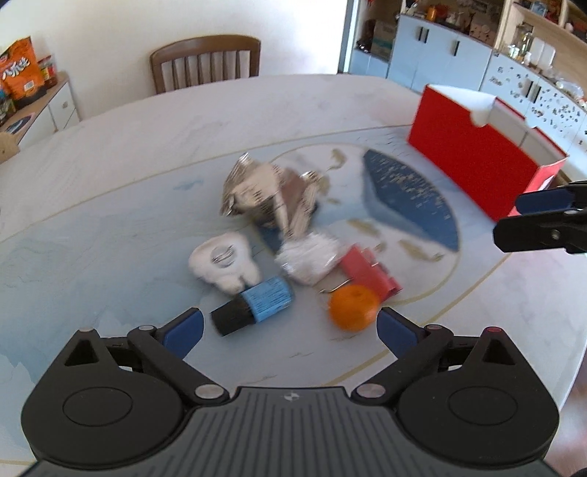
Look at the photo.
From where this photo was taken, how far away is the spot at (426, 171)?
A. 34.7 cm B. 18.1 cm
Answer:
A
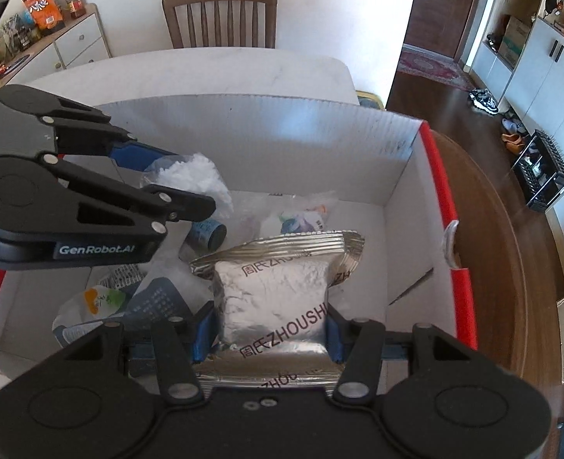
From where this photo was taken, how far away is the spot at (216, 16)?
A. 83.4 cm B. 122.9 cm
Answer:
A
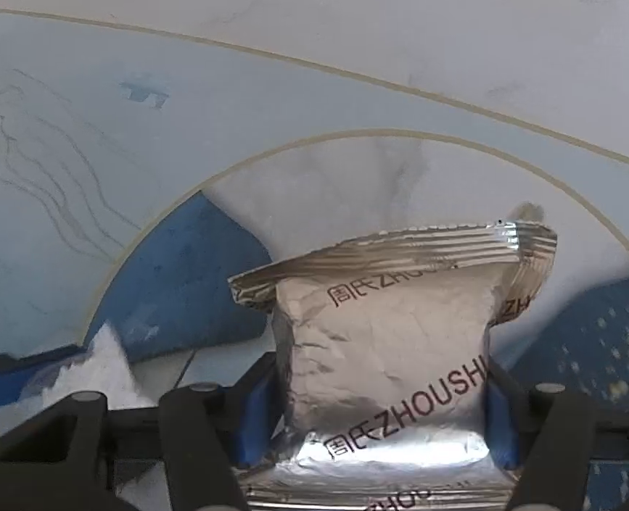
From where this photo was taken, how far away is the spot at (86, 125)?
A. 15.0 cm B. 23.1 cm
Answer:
B
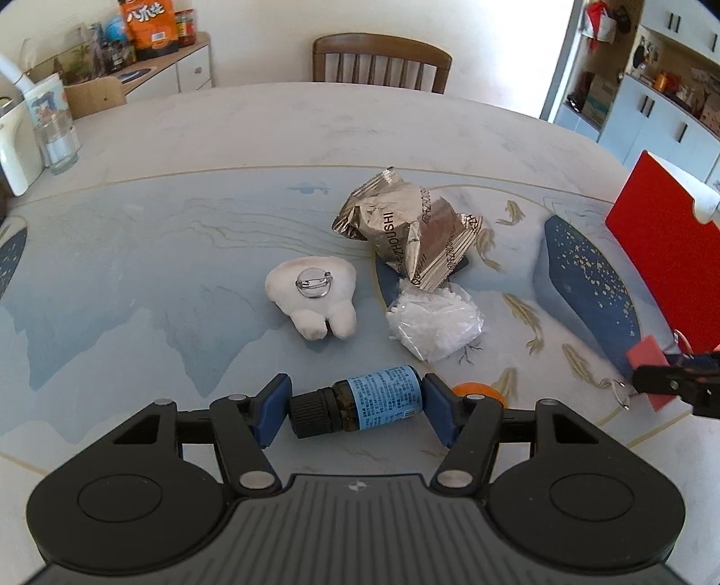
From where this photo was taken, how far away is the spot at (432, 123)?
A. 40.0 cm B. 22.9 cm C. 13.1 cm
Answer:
A
